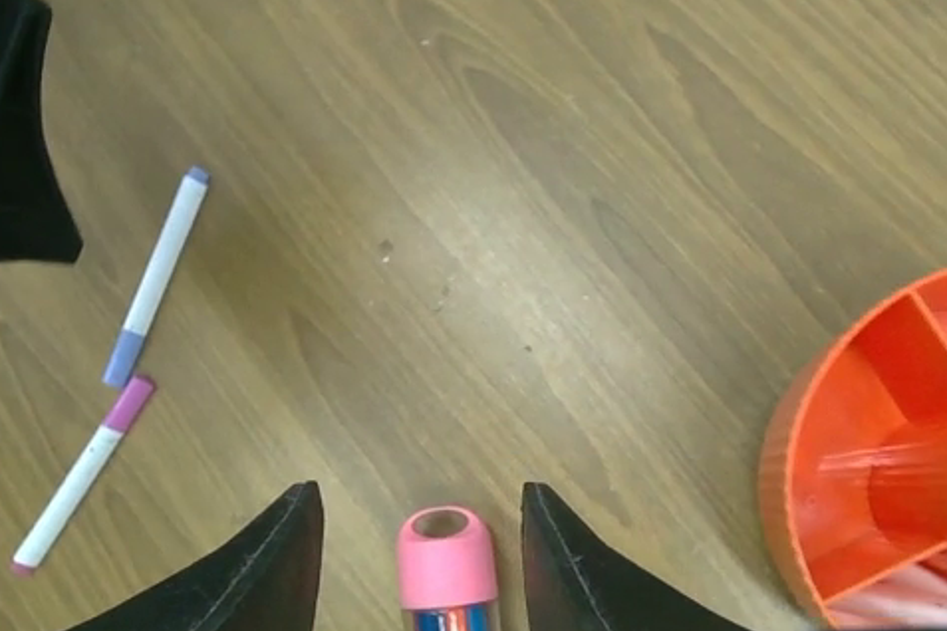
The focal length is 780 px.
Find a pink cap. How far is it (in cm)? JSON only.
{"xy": [443, 542], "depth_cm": 32.4}
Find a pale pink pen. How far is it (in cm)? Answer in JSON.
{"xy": [126, 409], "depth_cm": 40.2}
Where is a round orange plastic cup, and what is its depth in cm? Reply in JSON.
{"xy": [920, 459], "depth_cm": 25.4}
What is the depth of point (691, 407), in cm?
34.7
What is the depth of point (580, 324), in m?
0.36
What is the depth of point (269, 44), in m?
0.42
